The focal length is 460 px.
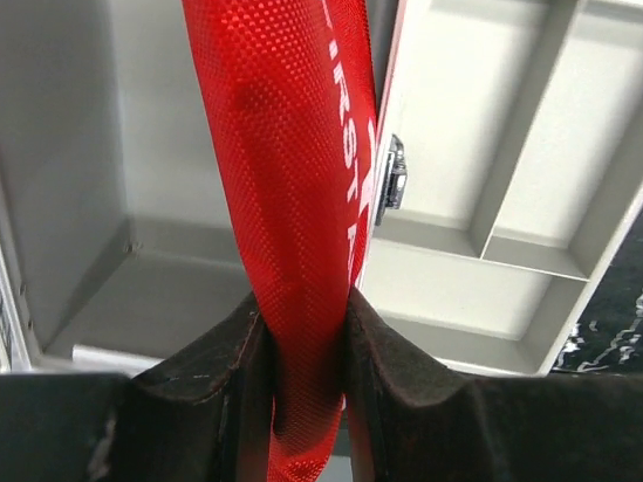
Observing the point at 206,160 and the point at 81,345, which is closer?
the point at 81,345

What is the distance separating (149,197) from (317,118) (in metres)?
0.254

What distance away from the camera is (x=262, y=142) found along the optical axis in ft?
0.246

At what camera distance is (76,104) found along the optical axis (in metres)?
0.235

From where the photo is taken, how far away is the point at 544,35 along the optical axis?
235 millimetres

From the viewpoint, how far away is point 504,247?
291 millimetres

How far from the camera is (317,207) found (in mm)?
85

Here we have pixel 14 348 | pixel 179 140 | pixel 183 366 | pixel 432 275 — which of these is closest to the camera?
pixel 183 366

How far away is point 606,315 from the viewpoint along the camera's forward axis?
0.321 meters

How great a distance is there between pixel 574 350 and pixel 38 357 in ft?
1.148

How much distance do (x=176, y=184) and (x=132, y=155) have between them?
32 mm

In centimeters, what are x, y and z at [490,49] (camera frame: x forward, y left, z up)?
(24.2, -9.0, 10.2)

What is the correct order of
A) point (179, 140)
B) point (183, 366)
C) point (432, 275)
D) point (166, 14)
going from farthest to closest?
point (432, 275)
point (179, 140)
point (166, 14)
point (183, 366)

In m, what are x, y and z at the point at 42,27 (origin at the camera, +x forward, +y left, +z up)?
(0.202, 0.126, 0.097)

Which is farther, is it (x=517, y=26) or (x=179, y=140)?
(x=179, y=140)

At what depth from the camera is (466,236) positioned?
0.290m

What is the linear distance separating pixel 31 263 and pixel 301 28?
21.2cm

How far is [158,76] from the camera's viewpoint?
0.264 meters

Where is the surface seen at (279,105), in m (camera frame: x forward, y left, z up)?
(0.072, 0.007, 0.021)

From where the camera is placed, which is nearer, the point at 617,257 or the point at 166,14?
the point at 166,14

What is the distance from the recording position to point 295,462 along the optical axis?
0.128 meters

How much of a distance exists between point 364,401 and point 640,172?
27.1 centimetres

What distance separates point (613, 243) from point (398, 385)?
285 mm
